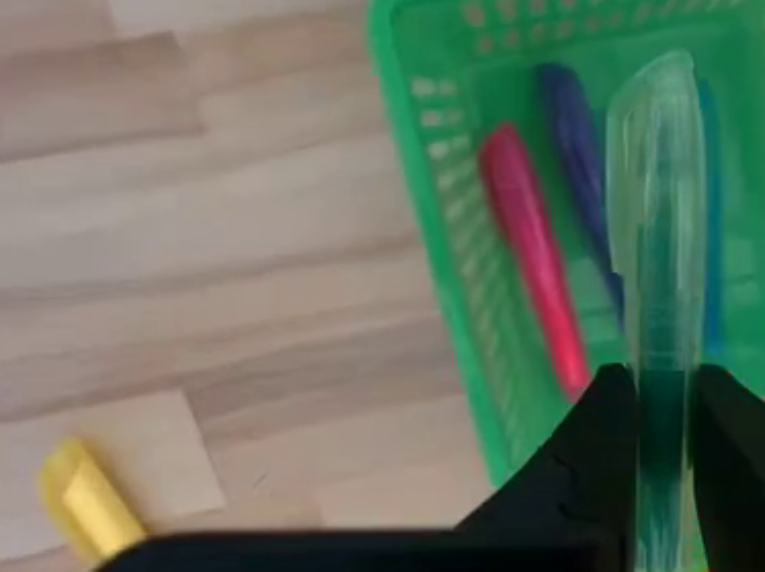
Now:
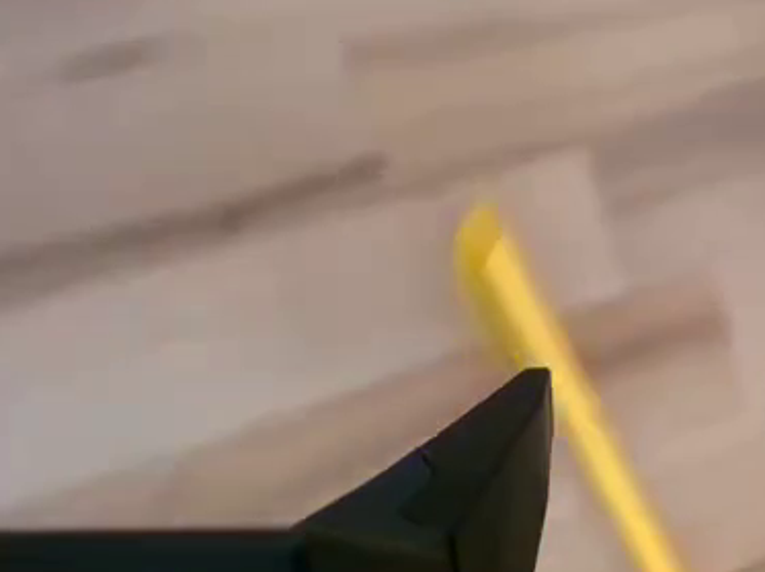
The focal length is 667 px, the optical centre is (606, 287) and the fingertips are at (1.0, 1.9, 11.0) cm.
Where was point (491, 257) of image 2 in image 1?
[69, 489]
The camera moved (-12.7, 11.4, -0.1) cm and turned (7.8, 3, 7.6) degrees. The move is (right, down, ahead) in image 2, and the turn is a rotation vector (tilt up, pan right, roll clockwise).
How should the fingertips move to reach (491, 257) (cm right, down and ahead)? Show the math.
Same point in image 1: (69, 489)
Lens distortion: small
Without the rotation = (69, 489) rotated by (-7.8, -3, -7.6) degrees = (14, 687)
Shift in x = 14 − 491 = -477 px
Pixels from centre = 14 − 606 = -592 px
Depth = (focal length × move right − pixels from centre × move ahead) ÷ shift = (667 × (-12.7) − (-592) × (-0.1)) ÷ (-477) = (-8470.9 − 59.2) ÷ (-477) = -8530.1 ÷ (-477) = 17.9 cm
Right of the camera = (x − centre x) × depth ÷ focal length = (491 − 606) × 17.9 ÷ 667 = -3.1 cm
Down from the camera = (y − centre y) × depth ÷ focal length = (257 − 287) × 17.9 ÷ 667 = -0.8 cm
Offset = (right, down, depth) − fingertips = (-3.1, -0.8, 17.9) − (1.0, 1.9, 11.0) = (-4.1, -2.7, 6.9) cm
Would closing now pinch that exact spot? no
